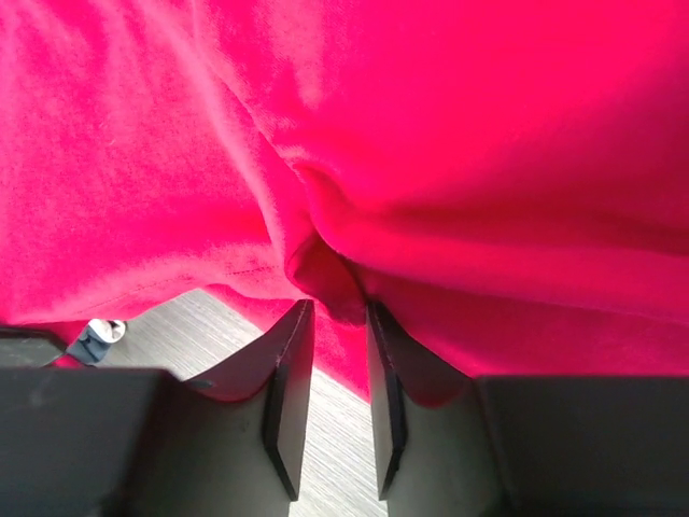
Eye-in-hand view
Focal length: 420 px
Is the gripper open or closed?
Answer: The gripper is partly open, with a gap between its two fingertips.
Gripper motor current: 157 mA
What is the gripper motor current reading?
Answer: The gripper motor current is 157 mA.
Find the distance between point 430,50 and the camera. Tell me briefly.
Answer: About 10.0 cm.
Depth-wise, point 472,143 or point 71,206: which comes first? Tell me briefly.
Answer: Point 472,143 is closest.
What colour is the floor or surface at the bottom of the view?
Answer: It is light grey.
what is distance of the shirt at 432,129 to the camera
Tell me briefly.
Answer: Close to 10.5 cm.
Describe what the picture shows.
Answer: A wrist camera looks past two dark gripper fingers at a large piece of bright pinkish-red fabric with folds, with a light grey surface visible below it.
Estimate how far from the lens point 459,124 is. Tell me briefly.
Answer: Roughly 10.3 cm from the viewpoint.
